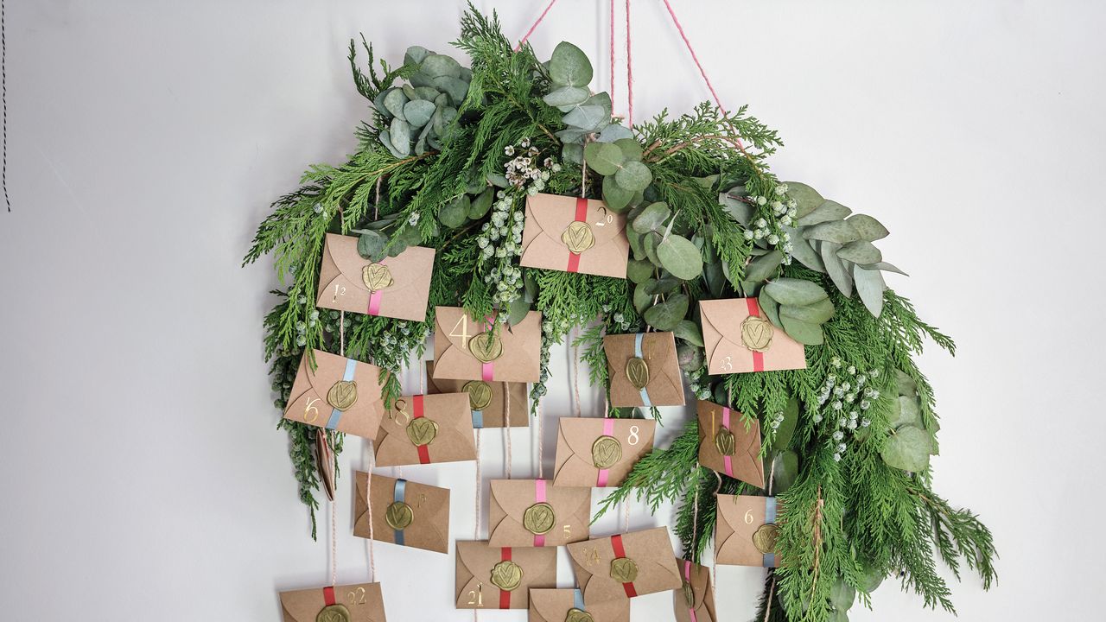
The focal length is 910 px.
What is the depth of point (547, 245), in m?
0.77
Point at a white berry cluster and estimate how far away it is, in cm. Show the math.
Location: (846, 402)
Endpoints: (837, 460), (852, 365)
Apparent size = √((852 − 837)² + (460 − 365)²) = 96 px
True size ≈ 8.2 cm
Distance from the camera = focal length × true size / apparent size = 910 × 8.2 / 96 = 77.7 cm
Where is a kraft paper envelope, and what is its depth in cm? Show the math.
Location: (375, 280)
Endpoints: (319, 272), (429, 289)
Apparent size = √((429 − 319)² + (289 − 272)²) = 111 px
True size ≈ 9.7 cm
Distance from the camera = focal length × true size / apparent size = 910 × 9.7 / 111 = 79.5 cm
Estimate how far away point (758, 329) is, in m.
0.77
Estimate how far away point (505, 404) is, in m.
0.88
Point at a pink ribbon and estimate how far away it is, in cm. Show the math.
Location: (727, 428)
Endpoints: (725, 406), (730, 476)
Apparent size = √((730 − 725)² + (476 − 406)²) = 70 px
True size ≈ 6.2 cm
Distance from the camera = focal length × true size / apparent size = 910 × 6.2 / 70 = 80.6 cm
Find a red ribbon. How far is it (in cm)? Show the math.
Location: (579, 219)
Endpoints: (572, 271), (583, 197)
Apparent size = √((583 − 572)² + (271 − 197)²) = 75 px
True size ≈ 6.3 cm
Distance from the camera = focal length × true size / apparent size = 910 × 6.3 / 75 = 76.4 cm
